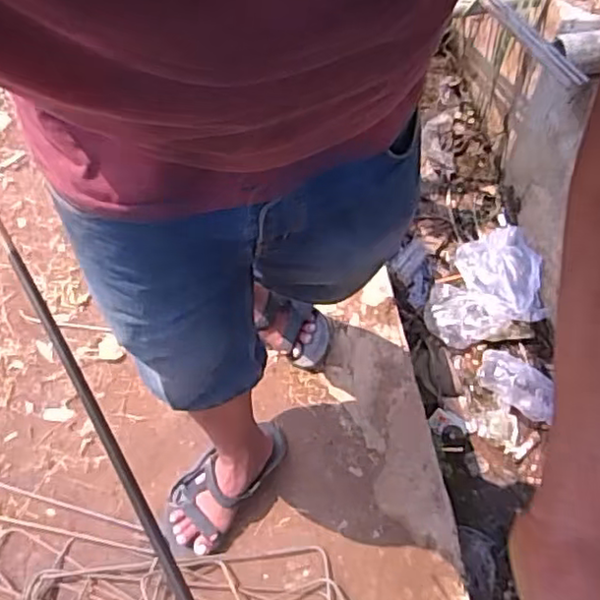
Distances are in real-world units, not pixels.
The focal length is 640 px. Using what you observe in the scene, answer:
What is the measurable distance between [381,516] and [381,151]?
0.755 metres

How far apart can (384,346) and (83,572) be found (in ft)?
2.186

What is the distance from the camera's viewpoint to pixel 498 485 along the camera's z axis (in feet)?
5.506

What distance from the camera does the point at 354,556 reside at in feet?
3.627

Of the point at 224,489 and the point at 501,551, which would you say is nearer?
the point at 224,489

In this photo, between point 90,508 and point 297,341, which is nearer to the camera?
point 90,508

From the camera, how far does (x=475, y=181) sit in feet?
6.788

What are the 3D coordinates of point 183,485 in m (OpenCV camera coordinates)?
(-0.204, 0.324, 1.121)

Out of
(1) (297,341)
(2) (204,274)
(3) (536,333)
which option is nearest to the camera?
(2) (204,274)

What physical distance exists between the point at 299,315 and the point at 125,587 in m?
0.563

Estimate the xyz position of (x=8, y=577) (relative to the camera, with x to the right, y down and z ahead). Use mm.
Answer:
(-484, 462, 1065)

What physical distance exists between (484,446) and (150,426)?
0.946 metres

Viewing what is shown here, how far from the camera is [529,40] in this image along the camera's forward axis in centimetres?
155.1

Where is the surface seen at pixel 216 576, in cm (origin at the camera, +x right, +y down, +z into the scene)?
(-14.1, 47.1, 109.0)

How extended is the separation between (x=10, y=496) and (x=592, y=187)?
1129 mm

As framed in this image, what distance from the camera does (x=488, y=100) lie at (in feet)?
6.353

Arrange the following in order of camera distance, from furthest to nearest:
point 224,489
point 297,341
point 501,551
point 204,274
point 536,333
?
point 536,333
point 501,551
point 297,341
point 224,489
point 204,274

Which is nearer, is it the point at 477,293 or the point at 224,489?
the point at 224,489

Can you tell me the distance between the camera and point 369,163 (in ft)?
1.875

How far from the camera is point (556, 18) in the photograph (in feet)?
5.280

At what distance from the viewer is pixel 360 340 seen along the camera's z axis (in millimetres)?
1254

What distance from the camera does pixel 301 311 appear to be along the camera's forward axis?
125.0cm

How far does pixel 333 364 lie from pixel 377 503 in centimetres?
26.2
